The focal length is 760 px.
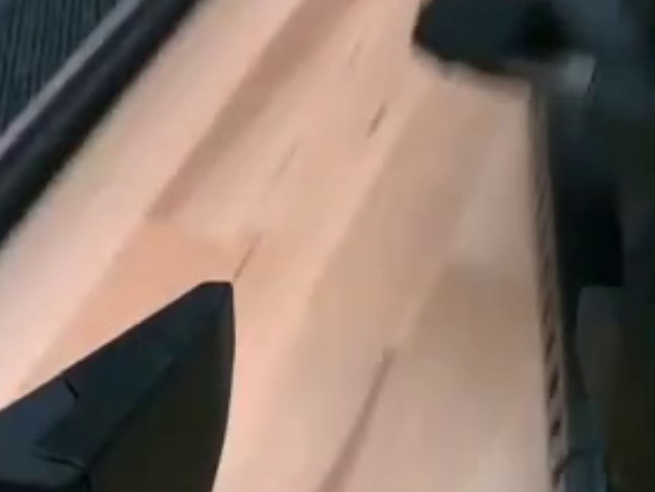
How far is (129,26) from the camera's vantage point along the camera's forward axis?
38.3cm

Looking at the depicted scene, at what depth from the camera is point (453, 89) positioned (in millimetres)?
355

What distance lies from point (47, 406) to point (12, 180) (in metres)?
0.29

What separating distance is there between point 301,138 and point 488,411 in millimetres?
150

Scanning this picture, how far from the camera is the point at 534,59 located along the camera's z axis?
0.21 meters

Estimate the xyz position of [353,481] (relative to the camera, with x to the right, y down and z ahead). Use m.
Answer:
(0.009, 0.082, 0.269)

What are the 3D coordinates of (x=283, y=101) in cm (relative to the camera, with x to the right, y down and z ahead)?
(-2.1, -7.1, 36.5)

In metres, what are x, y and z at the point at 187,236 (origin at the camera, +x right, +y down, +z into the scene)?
(-0.060, -0.004, 0.331)

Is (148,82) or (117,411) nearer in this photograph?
(117,411)

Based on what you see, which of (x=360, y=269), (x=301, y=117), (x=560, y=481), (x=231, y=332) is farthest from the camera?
(x=301, y=117)

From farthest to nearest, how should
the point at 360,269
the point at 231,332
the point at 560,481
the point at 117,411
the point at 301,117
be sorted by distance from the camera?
the point at 301,117 > the point at 360,269 > the point at 560,481 > the point at 231,332 > the point at 117,411

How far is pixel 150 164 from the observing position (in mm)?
354

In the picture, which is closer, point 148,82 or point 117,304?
point 117,304

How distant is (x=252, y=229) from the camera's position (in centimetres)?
32.9

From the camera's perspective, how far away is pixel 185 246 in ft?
1.08

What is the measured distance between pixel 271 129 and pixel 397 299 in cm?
10.8

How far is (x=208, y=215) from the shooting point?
335 millimetres

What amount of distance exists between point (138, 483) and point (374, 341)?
0.23m

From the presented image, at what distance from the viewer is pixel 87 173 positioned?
13.98 inches

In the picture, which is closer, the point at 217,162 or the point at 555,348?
the point at 555,348

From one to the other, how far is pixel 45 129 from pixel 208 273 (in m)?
0.11

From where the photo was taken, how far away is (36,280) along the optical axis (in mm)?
328

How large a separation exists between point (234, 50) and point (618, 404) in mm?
328
